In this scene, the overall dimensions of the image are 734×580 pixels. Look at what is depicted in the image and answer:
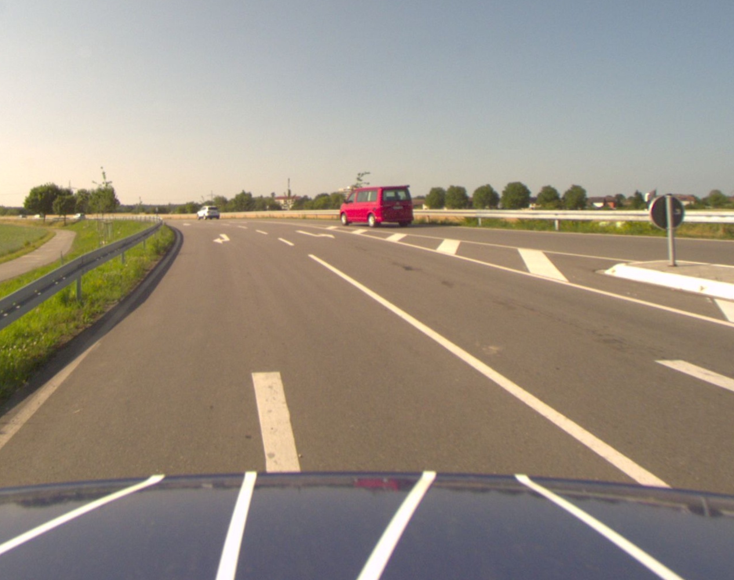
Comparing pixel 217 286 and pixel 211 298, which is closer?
pixel 211 298

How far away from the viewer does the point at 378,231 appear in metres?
23.6

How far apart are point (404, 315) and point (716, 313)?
390 cm

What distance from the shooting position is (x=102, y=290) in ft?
28.8

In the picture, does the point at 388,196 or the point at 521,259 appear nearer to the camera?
the point at 521,259

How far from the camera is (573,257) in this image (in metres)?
14.1

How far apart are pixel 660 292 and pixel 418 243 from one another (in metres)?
8.73

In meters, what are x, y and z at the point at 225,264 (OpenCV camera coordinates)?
(-3.69, -0.61, 13.24)

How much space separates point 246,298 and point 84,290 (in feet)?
10.0

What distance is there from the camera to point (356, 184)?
1825 inches

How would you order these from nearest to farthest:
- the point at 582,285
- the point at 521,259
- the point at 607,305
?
the point at 607,305 → the point at 582,285 → the point at 521,259

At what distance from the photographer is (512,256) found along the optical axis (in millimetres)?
14514

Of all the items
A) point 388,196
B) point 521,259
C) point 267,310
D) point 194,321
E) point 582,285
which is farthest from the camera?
point 388,196

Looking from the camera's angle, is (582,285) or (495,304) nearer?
(495,304)

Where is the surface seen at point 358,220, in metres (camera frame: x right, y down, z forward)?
(-0.62, -3.52, 26.87)

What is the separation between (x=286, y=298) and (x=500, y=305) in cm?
330

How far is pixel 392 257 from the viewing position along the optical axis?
1447cm

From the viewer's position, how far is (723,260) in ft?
43.8

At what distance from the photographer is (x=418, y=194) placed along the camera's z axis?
24.9 m

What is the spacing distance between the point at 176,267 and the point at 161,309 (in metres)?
5.08

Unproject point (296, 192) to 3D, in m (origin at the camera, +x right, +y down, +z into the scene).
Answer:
(-8.23, -10.90, 58.90)

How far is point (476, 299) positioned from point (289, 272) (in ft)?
14.9

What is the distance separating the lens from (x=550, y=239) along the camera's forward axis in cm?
1904
